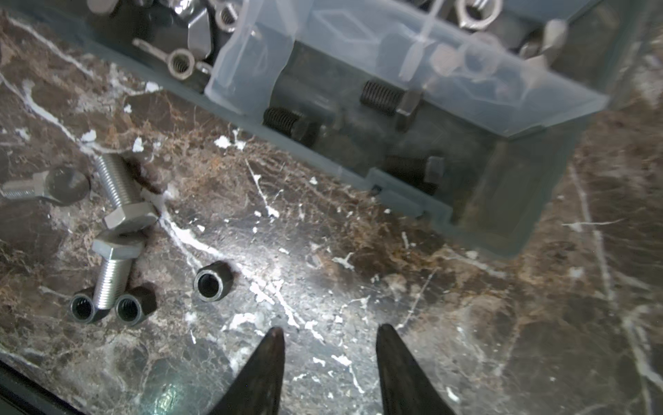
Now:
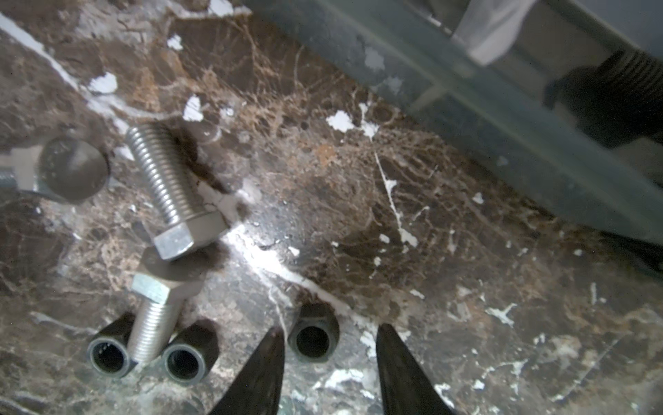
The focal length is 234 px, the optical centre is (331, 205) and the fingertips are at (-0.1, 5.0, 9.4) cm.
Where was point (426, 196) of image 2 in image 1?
[280, 183]
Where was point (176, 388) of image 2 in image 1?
[129, 337]
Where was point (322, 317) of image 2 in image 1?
[215, 268]
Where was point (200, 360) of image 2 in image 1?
[138, 306]
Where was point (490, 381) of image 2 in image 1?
[346, 315]
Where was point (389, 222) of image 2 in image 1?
[259, 202]
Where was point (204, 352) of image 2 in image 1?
[141, 300]
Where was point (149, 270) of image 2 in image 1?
[102, 238]
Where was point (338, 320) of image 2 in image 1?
[233, 275]
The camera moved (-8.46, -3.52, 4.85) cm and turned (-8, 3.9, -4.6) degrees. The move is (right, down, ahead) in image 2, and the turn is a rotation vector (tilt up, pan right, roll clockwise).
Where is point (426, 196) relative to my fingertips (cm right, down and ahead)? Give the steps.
Same point in image 1: (280, 183)
Lens distortion: small
Without the rotation = (280, 183) rotated by (8, -3.9, 4.6) degrees = (265, 144)
Shift in x = 265 - 426 = -161 px
Pixels from centre = 265 - 331 = -66 px
Depth = (focal length · move right - pixels from centre · move ahead) / shift = (234 · (-8.46) - (-66) · 4.85) / (-161) = (-1979.64 - (-320.1)) / (-161) = -1659.54 / (-161) = 10.3 cm
Right of the camera = (x - centre x) · depth / focal length = (426 - 331) · 10.3 / 234 = 4.2 cm
Down from the camera = (y - centre y) · depth / focal length = (196 - 205) · 10.3 / 234 = -0.4 cm
From the fingertips = (right, down, depth) - fingertips = (4.2, -0.4, 10.3) - (-0.1, 5.0, 9.4) = (4.3, -5.4, 0.9) cm
Between the fingers? no
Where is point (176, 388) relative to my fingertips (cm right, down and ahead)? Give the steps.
Same point in image 1: (129, 337)
Lens distortion: small
Without the rotation = (129, 337) rotated by (8, -3.9, 4.6) degrees = (105, 287)
Shift in y = 287 - 388 = -101 px
Pixels from centre = 287 - 205 = 82 px
Depth = (focal length · move down - pixels from centre · move ahead) / shift = (234 · (-3.52) - 82 · 4.85) / (-101) = (-823.68 - 397.7) / (-101) = -1221.38 / (-101) = 12.1 cm
Right of the camera ≈ -8.1 cm
Down from the camera ≈ 8.9 cm
From the fingertips = (right, down, depth) - fingertips = (-8.1, 8.9, 12.1) - (-0.1, 5.0, 9.4) = (-8.0, 3.9, 2.7) cm
Between the fingers? no
